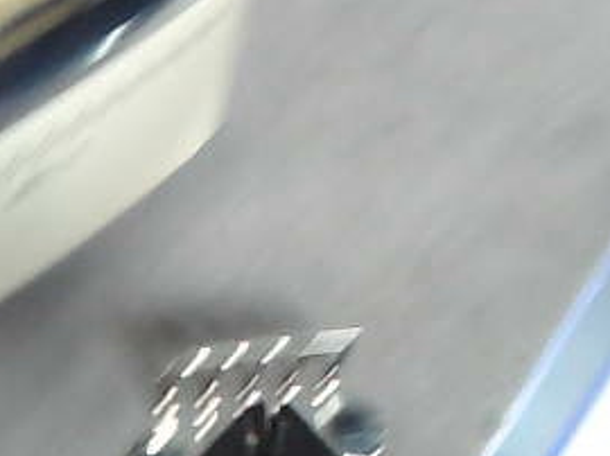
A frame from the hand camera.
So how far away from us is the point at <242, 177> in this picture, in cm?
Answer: 51.9 centimeters.
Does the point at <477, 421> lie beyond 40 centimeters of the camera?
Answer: Yes.
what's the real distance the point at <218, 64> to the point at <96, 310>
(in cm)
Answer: 13.6 centimeters.
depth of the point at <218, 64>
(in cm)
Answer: 42.4 centimeters.
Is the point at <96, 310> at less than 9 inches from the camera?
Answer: No.
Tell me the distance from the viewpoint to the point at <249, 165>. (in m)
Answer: 0.523 meters.
